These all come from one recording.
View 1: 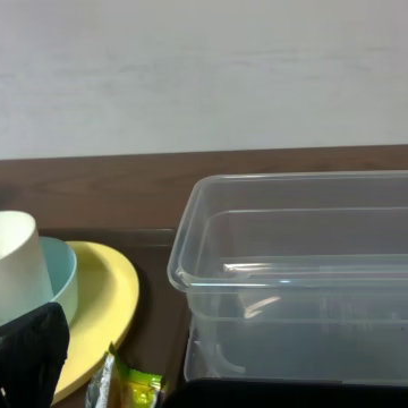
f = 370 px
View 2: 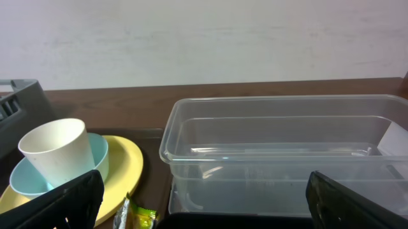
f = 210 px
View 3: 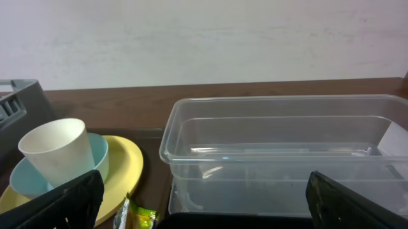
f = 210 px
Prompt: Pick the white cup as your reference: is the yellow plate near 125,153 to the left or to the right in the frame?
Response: Right.

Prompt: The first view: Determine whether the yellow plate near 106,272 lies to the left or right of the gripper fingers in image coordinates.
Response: Left.

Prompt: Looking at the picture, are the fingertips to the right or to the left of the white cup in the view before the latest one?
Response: Right.

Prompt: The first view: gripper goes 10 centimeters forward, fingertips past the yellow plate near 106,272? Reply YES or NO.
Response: NO.

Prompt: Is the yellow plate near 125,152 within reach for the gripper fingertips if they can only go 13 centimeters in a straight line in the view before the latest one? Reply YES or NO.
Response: NO.

